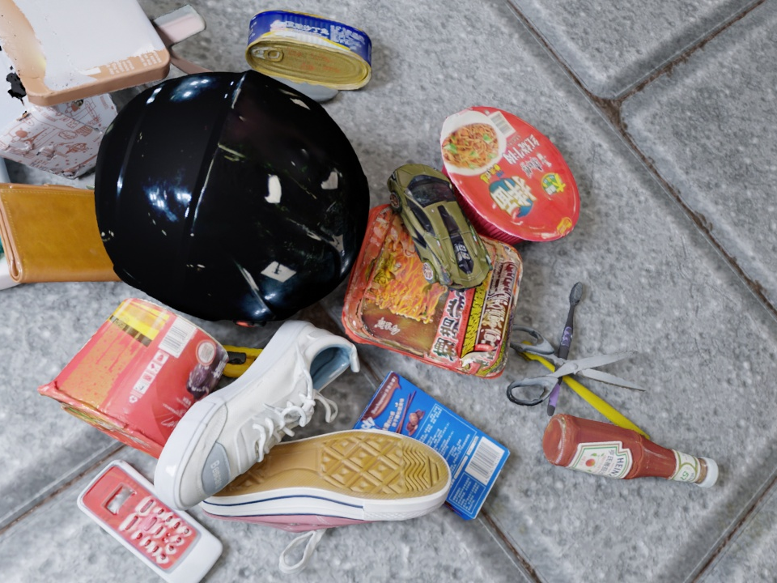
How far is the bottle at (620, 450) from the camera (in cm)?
83.6
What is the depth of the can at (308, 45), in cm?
87.9
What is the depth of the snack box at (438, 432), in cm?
78.7
